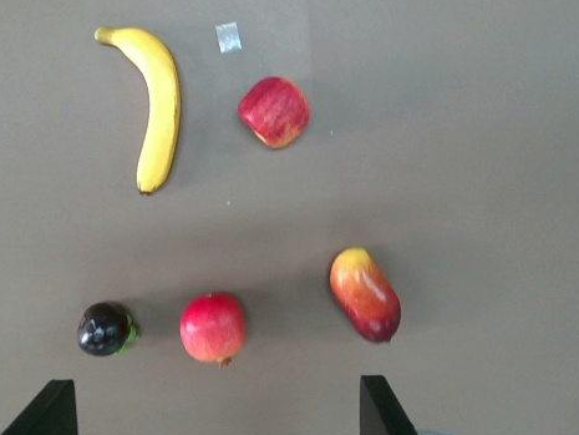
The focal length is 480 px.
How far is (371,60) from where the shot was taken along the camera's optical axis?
0.56m

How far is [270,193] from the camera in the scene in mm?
581

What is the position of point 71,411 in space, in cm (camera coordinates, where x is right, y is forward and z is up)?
(-7.2, 15.5, -6.4)

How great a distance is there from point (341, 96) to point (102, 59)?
0.28 meters

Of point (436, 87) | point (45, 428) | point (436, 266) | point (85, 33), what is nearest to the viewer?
point (45, 428)

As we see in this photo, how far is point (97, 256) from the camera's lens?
1.897 feet

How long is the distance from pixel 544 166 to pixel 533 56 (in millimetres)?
130

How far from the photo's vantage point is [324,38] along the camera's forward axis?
21.67 inches

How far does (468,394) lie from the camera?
65.9 centimetres

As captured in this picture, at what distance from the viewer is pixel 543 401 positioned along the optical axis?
670 millimetres

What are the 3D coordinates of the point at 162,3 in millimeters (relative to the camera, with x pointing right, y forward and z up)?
(-143, 527, 242)

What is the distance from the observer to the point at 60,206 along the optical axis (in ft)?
1.84

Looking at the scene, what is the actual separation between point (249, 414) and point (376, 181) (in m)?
0.34

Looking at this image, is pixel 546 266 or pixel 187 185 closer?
pixel 187 185

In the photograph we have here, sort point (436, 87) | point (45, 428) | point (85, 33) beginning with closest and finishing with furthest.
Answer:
1. point (45, 428)
2. point (85, 33)
3. point (436, 87)

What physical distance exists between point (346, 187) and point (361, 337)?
7.64 inches

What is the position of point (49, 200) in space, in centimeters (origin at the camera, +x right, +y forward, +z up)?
(-29.0, 55.9, 2.1)

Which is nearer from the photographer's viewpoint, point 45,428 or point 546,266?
point 45,428

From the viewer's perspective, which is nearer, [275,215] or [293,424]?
[275,215]

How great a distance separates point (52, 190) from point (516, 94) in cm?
56.0

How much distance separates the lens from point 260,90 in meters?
0.51

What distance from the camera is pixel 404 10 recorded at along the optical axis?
1.810 ft

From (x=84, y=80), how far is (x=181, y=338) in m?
0.34
